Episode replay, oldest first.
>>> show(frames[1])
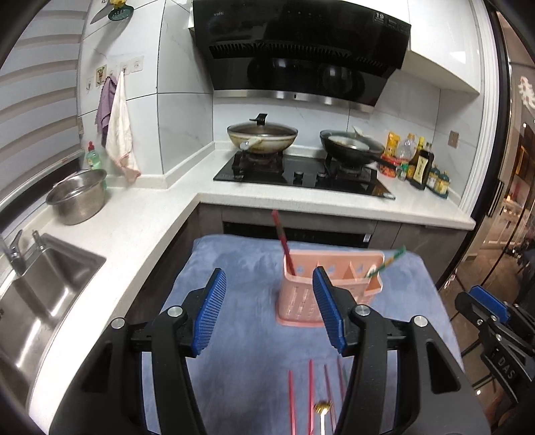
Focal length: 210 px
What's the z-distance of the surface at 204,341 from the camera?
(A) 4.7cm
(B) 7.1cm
B
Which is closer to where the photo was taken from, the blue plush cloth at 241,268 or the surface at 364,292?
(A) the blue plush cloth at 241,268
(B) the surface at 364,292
B
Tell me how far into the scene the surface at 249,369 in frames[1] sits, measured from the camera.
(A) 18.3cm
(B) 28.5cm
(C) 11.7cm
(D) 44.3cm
B
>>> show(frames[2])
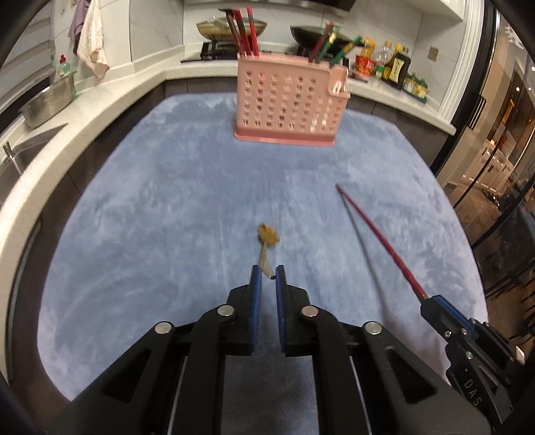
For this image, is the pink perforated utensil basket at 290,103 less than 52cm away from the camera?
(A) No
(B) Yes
B
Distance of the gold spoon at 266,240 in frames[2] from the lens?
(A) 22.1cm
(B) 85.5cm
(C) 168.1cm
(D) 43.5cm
A
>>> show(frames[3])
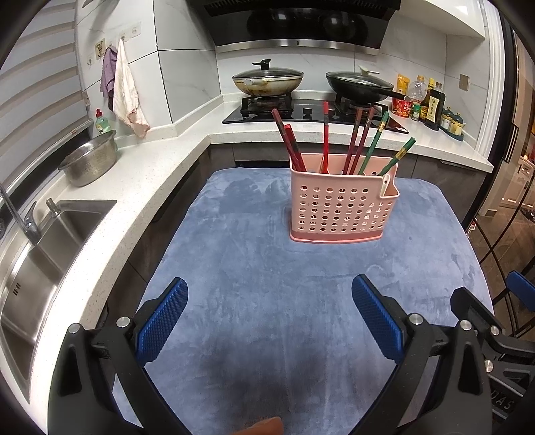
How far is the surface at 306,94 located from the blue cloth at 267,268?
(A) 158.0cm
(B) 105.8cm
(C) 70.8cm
B
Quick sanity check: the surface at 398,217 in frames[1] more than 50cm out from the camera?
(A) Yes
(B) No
A
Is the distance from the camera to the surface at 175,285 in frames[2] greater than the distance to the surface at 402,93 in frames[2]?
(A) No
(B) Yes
A
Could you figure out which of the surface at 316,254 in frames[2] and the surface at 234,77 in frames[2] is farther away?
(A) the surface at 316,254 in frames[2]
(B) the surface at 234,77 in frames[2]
B
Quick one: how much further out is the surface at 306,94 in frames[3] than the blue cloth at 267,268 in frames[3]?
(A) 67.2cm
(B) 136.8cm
A
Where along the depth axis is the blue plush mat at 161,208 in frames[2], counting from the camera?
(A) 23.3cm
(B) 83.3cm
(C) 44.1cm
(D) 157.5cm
A
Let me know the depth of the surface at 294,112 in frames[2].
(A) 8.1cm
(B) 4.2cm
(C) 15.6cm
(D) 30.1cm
D
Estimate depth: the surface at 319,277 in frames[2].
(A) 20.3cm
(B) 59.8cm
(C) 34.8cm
A
